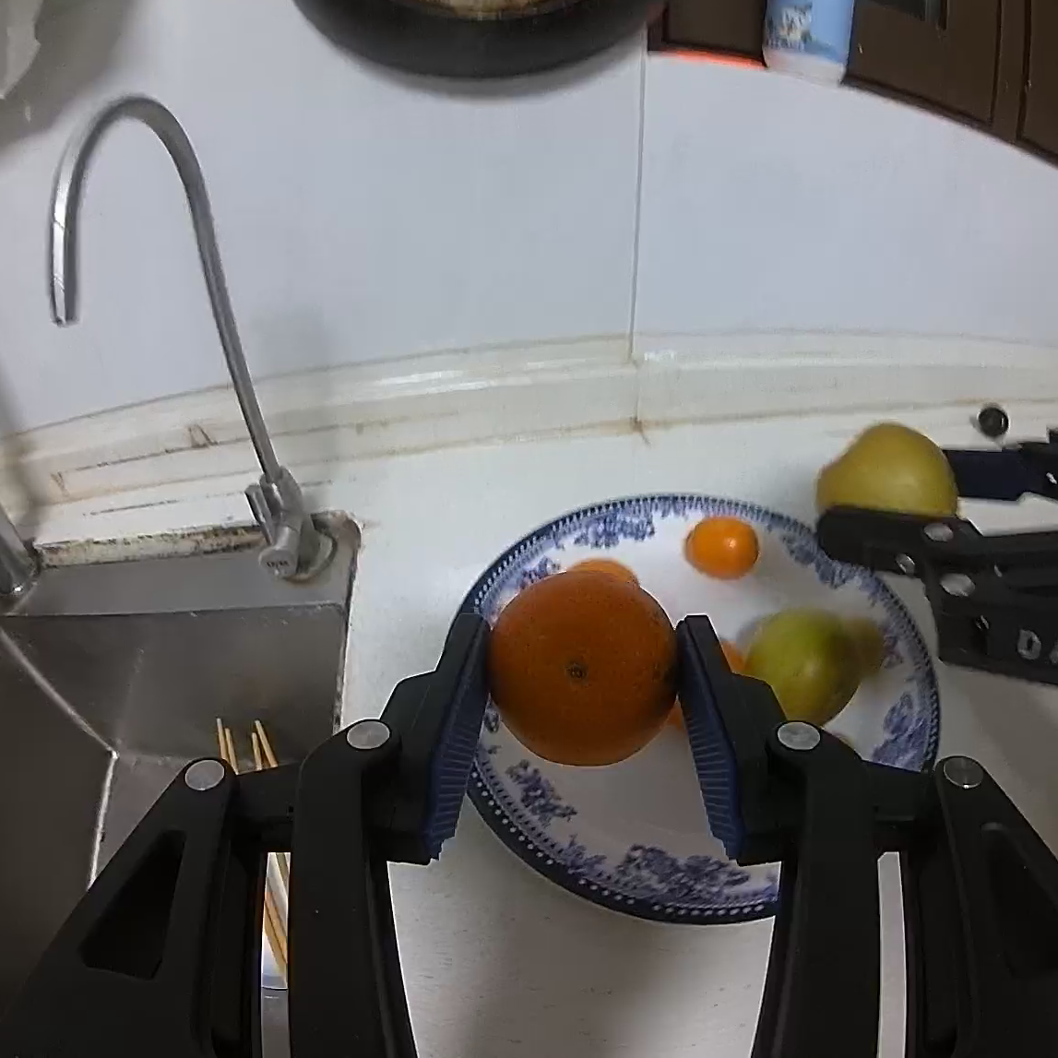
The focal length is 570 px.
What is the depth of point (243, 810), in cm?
6.1
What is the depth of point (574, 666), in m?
0.100
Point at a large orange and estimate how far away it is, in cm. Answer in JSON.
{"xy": [582, 671], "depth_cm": 9.9}
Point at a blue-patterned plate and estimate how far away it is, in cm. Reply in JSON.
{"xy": [617, 865], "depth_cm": 16.1}
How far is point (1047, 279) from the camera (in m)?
0.387
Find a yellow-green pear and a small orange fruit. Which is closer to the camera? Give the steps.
Yellow-green pear: pixel (889, 470), depth ≈ 15.3 cm
Small orange fruit: pixel (723, 547), depth ≈ 26.7 cm
Comparison: 15.3 < 26.7
Closer: yellow-green pear
